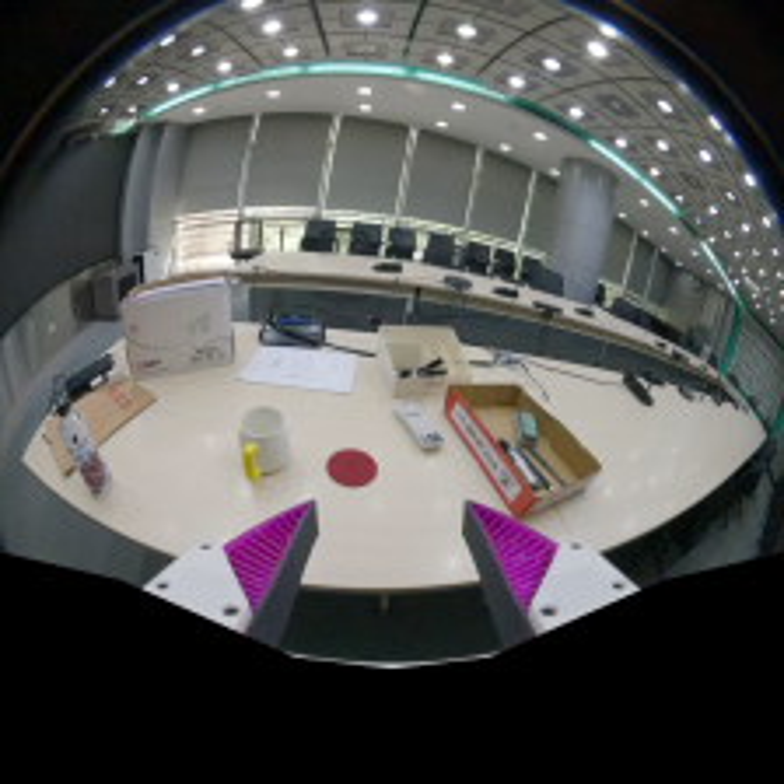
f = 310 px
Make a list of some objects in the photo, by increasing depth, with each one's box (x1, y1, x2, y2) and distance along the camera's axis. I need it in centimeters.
- white mug: [238, 406, 290, 480], 51.9 cm
- red round coaster: [326, 452, 378, 486], 53.2 cm
- white cardboard box: [122, 276, 234, 378], 62.3 cm
- white remote control: [396, 399, 444, 452], 63.0 cm
- green small box: [518, 410, 539, 444], 67.0 cm
- white paper sheet: [238, 346, 357, 392], 78.0 cm
- beige plastic bin: [378, 326, 472, 399], 79.5 cm
- black office chair: [609, 298, 637, 322], 324.5 cm
- black office chair: [528, 266, 564, 298], 329.7 cm
- black office chair: [301, 220, 336, 252], 420.5 cm
- black office chair: [350, 224, 382, 256], 438.6 cm
- black office chair: [385, 228, 416, 259], 491.5 cm
- black office chair: [424, 234, 455, 266], 491.6 cm
- black office chair: [458, 242, 490, 276], 536.8 cm
- black office chair: [494, 248, 518, 284], 562.6 cm
- black office chair: [522, 256, 542, 284], 574.7 cm

